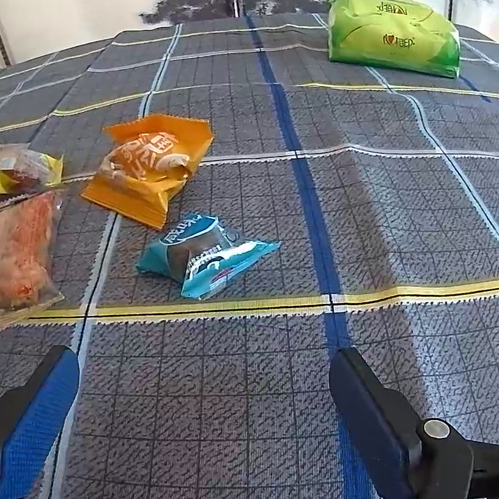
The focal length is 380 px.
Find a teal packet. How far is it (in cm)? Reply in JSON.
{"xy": [202, 255], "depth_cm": 14.1}
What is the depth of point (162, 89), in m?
0.320
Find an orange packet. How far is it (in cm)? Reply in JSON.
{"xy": [158, 150], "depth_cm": 18.8}
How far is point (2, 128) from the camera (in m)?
0.332
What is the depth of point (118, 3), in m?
0.593
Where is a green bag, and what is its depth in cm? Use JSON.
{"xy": [372, 29], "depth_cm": 28.3}
